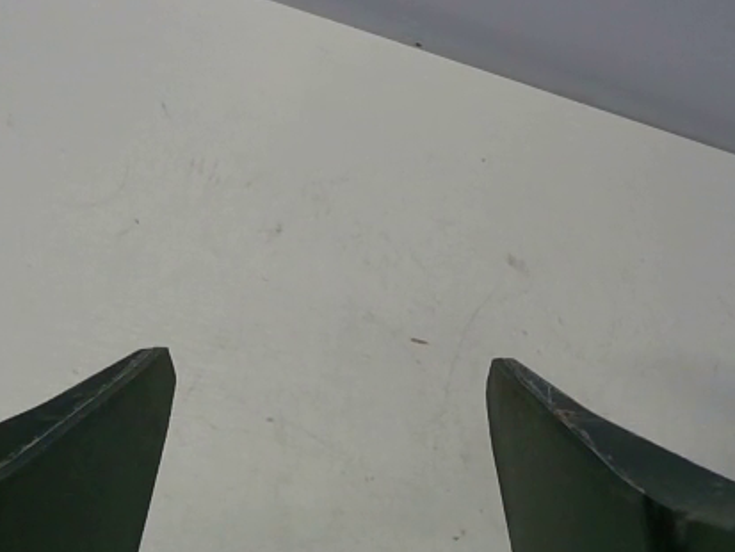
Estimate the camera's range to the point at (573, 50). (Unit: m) The camera is 0.75 meters from the point at (573, 50).
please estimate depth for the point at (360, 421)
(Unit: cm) About 42 centimeters.
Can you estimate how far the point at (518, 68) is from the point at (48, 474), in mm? That's roughly 742 millimeters.
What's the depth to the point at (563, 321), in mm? I'd estimate 532 millimeters.
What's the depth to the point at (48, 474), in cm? 9 centimeters, roughly.
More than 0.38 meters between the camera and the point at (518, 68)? yes
